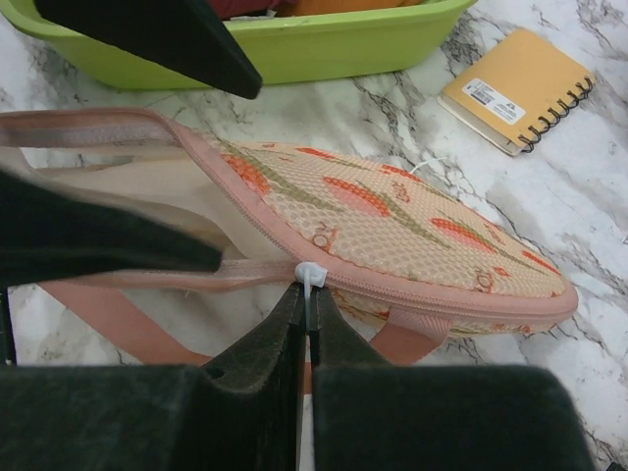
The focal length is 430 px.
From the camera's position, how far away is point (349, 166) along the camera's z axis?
0.630 ft

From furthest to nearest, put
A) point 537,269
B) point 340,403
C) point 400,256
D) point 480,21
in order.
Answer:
point 480,21
point 537,269
point 400,256
point 340,403

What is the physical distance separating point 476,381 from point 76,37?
1.082ft

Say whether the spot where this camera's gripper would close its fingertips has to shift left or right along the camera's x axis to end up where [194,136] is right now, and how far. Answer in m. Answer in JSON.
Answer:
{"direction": "left", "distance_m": 0.041}

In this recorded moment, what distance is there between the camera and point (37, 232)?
3.53 inches

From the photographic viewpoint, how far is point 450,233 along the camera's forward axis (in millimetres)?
162

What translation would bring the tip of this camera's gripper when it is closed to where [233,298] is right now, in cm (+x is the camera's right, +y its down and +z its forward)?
(-5.2, 2.3, 13.8)

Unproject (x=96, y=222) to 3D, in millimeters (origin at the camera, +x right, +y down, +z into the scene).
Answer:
(-51, -3, 101)

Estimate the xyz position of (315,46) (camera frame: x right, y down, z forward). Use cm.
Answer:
(0.1, -13.3, 29.9)

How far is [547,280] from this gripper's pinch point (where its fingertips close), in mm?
93

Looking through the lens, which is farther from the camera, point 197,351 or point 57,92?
point 57,92

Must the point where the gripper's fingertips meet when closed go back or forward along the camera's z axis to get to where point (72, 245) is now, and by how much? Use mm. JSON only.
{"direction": "back", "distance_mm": 53}

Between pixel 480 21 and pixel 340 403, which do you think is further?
pixel 480 21

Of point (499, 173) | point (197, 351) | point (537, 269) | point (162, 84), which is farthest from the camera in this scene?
point (162, 84)

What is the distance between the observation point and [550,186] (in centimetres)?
31.2

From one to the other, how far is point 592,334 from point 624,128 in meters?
0.18

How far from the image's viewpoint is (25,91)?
14.20 inches

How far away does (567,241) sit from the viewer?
0.968 ft

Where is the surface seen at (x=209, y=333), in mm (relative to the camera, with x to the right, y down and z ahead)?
(-68, 64, 279)

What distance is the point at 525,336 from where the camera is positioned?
271 mm

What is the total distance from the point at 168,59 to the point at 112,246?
7.8 centimetres

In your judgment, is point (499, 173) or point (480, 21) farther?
point (480, 21)

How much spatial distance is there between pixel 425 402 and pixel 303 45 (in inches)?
11.96

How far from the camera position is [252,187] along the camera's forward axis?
14.5 centimetres

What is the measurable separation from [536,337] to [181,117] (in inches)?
12.15

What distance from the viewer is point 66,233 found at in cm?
9.5

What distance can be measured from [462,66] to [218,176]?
29.4cm
